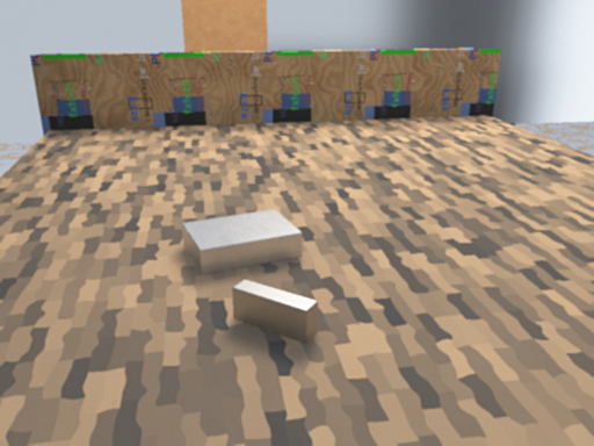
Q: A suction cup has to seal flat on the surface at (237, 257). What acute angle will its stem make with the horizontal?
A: 0°
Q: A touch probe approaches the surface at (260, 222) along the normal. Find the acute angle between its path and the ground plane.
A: 90°
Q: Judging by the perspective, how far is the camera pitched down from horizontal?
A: 22°
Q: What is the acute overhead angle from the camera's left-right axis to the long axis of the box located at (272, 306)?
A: 31°
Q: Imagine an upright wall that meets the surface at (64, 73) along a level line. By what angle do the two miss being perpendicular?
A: 90°
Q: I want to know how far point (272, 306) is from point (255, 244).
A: 13.0 centimetres
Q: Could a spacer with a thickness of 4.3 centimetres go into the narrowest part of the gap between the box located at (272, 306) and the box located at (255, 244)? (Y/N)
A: Y
